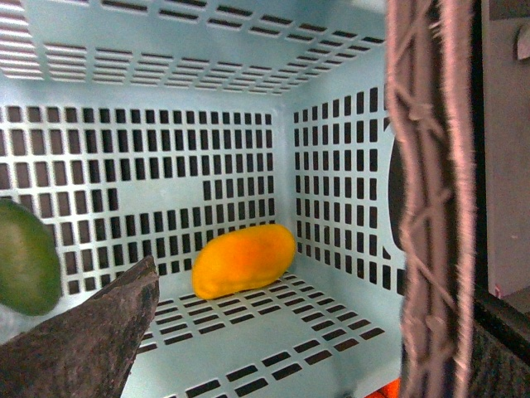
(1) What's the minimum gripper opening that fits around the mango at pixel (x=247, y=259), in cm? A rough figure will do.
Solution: roughly 6 cm
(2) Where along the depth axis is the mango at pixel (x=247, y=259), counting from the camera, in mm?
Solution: Looks like 344 mm.
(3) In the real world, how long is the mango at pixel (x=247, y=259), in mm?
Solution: Probably 113 mm.
